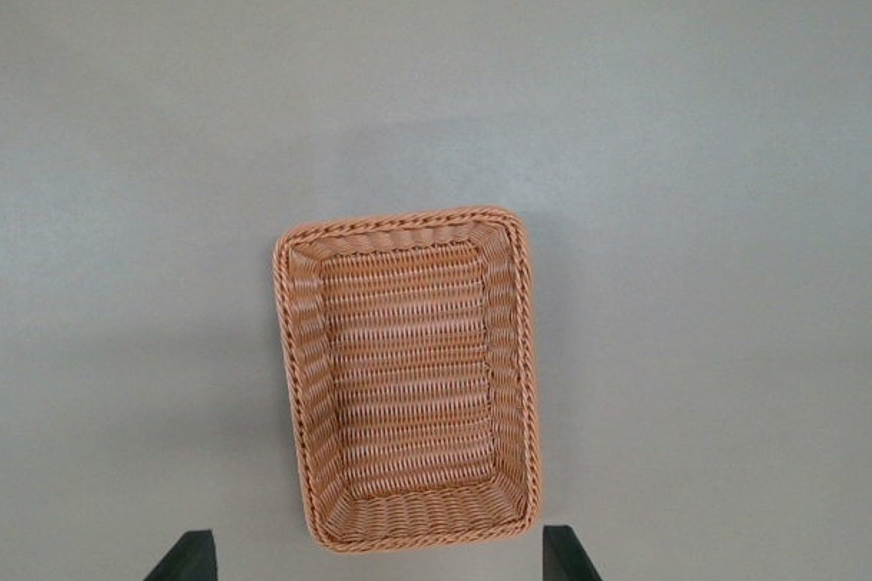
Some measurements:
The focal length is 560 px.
**Left/right offset of the basket at 411,377 with respect to the end effector in centimeters? Digits only. Use signs: + is left.**
-0.9

**Along the approach direction, how far must the gripper still advance to reach the basket at 411,377 in centimeters? Digits only.**
44.6

